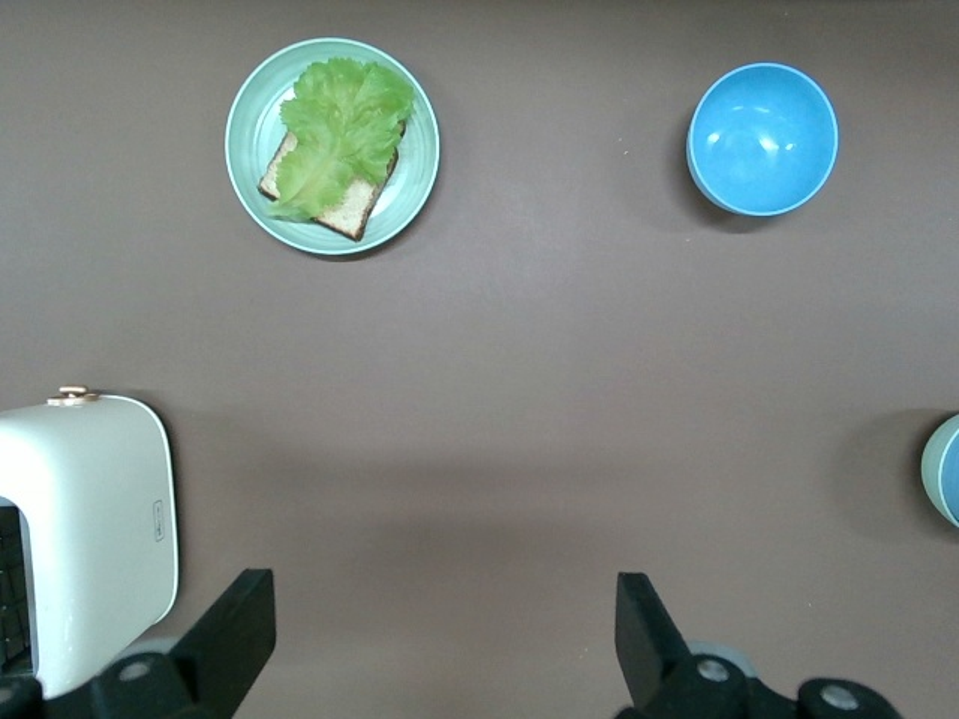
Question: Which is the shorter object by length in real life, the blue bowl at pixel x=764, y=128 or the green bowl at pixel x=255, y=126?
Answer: the blue bowl

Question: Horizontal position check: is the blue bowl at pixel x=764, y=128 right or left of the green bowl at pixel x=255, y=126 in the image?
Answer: right

